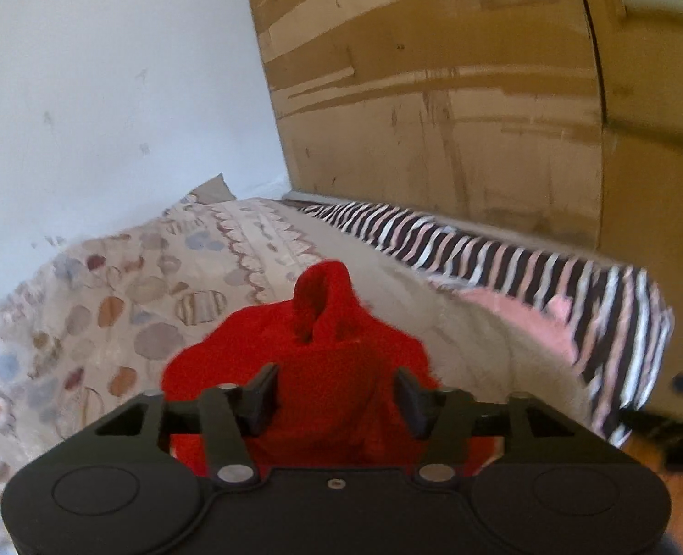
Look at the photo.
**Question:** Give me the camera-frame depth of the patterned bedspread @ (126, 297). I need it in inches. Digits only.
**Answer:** 19.4

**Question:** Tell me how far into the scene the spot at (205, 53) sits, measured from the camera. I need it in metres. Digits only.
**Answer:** 1.188

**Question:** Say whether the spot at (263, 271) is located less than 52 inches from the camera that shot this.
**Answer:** yes

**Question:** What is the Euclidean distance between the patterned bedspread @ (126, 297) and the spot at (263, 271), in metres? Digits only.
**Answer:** 0.244

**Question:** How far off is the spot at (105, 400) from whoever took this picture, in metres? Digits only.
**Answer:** 0.327

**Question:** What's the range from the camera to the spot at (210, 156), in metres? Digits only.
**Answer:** 1.359

